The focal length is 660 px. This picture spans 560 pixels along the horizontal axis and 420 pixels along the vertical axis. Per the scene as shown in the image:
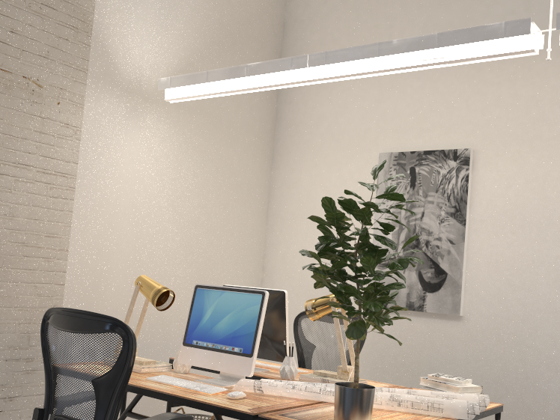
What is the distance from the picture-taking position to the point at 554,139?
4417 mm

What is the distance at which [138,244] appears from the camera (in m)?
4.62

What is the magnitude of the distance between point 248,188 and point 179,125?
0.92 meters

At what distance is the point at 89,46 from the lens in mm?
4302

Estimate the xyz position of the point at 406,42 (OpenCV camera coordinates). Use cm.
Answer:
(62, -82, 328)

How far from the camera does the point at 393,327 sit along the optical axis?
16.2ft

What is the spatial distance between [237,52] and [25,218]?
2.33 meters

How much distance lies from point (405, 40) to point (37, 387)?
2.91 meters

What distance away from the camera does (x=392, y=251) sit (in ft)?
16.3

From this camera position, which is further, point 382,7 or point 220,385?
point 382,7

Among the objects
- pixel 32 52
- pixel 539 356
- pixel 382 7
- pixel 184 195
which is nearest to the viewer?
pixel 32 52

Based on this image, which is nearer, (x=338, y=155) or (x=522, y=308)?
(x=522, y=308)

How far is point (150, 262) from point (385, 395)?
2305 mm

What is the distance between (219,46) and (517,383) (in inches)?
131

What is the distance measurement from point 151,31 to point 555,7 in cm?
278

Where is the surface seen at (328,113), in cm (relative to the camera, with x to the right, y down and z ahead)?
(40, -80, 555)

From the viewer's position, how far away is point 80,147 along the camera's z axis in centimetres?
424

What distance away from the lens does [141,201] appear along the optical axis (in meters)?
4.64

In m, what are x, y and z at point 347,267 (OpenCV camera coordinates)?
(0.53, 0.46, 5.23)

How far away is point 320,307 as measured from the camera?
3.68 metres

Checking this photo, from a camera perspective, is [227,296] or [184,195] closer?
[227,296]

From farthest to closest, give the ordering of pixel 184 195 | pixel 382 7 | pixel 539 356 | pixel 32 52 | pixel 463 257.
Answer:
pixel 382 7 → pixel 184 195 → pixel 463 257 → pixel 539 356 → pixel 32 52

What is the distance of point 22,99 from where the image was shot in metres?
3.92
